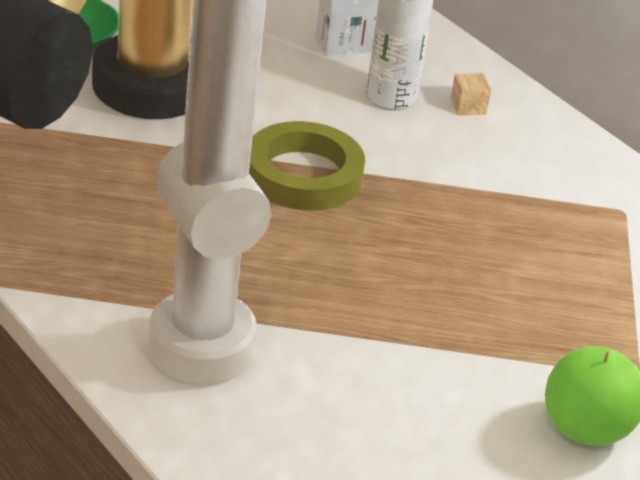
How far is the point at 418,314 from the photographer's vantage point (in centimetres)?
139.7

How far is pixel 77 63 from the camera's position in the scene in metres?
1.201

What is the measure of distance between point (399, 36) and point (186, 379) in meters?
0.469

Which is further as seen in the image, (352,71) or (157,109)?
(352,71)

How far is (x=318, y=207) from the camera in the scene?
1499 millimetres

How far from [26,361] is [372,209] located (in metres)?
0.974

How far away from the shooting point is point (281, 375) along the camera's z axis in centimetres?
131.9

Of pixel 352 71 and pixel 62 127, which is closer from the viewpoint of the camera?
pixel 62 127

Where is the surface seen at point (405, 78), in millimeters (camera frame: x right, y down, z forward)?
(86, -162, 1623)

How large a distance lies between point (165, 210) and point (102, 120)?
155 mm

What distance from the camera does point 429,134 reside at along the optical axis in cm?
162.1

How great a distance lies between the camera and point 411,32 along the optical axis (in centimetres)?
159.0

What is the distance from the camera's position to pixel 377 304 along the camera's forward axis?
140.2cm

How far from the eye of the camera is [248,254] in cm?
143.9

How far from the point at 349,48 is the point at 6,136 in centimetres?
39.0

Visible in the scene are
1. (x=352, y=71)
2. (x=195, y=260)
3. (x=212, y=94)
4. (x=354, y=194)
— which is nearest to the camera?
(x=212, y=94)

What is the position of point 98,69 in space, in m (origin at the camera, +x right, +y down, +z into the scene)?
(-0.218, -0.168, 1.593)

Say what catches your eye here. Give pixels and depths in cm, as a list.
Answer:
- cube [470,94]: 164.1 cm
